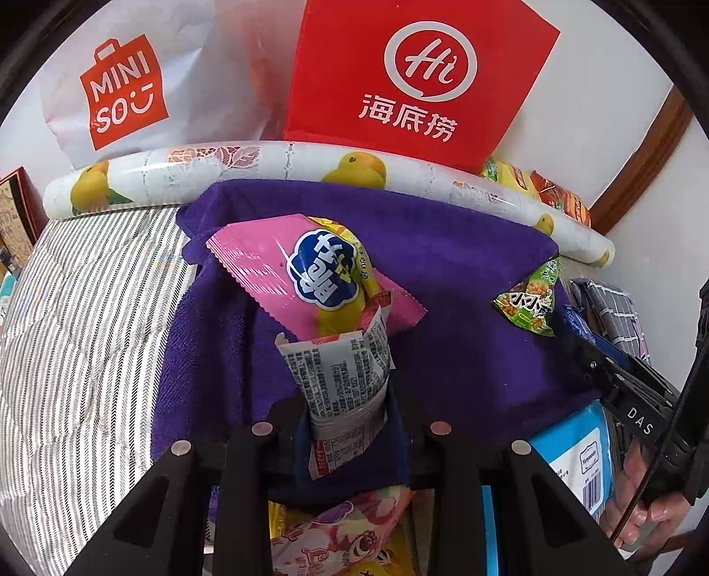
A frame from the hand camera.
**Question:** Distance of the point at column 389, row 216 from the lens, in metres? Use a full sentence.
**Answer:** The camera is separated from the point at column 389, row 216 by 0.22 metres.

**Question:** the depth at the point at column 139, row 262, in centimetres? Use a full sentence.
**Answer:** The camera is separated from the point at column 139, row 262 by 17 centimetres.

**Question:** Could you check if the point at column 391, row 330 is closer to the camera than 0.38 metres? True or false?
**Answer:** True.

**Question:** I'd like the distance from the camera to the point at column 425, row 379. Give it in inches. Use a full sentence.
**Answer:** In camera coordinates, the point at column 425, row 379 has a depth of 7 inches.

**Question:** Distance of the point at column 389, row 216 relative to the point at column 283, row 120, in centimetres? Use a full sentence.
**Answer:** The vector from the point at column 283, row 120 to the point at column 389, row 216 has a length of 16 centimetres.

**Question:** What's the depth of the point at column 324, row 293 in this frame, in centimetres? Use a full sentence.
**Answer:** The camera is separated from the point at column 324, row 293 by 13 centimetres.

